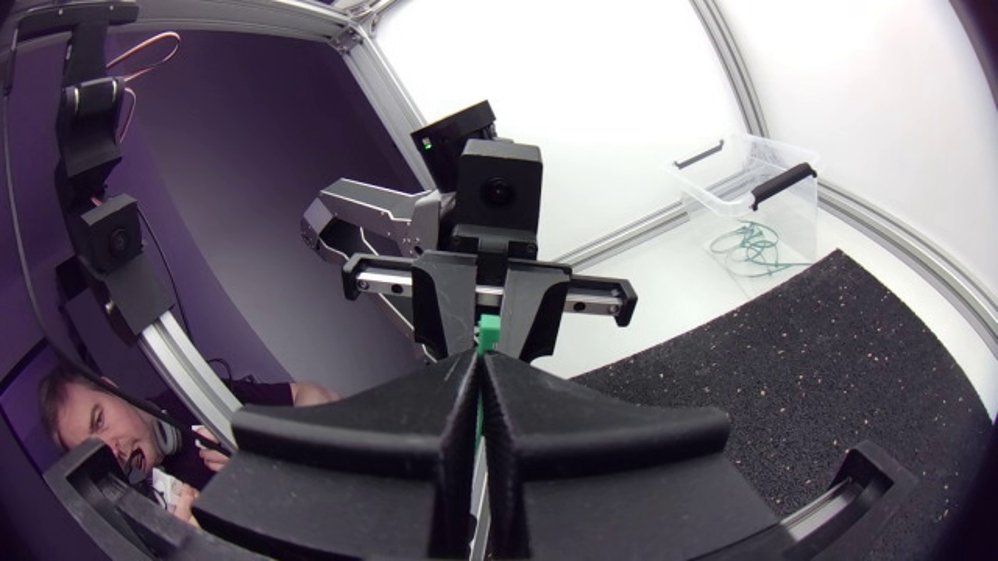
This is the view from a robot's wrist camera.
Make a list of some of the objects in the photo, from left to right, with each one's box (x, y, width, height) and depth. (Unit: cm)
- clear plastic bin: [667, 134, 152, 162]; 32.6 cm
- green cable: [710, 221, 101, 56]; 48.2 cm

